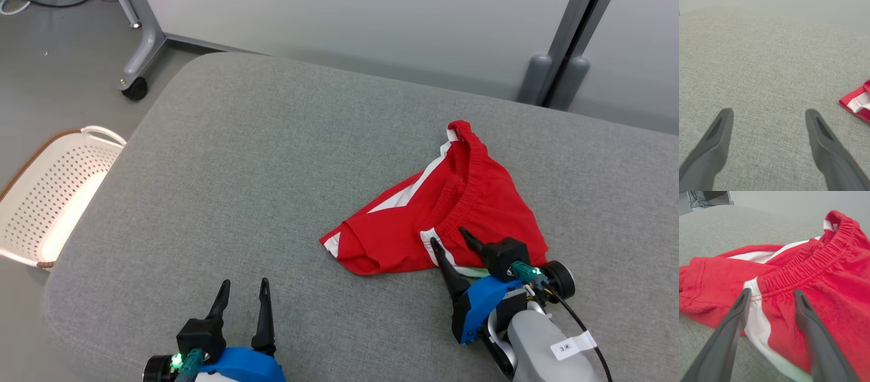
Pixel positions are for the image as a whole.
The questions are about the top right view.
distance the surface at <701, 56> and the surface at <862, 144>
Roughly 217 mm.
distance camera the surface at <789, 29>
Roughly 336 mm.
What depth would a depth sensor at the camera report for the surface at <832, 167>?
Roughly 71 mm.
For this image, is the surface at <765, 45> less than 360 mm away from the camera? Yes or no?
Yes.
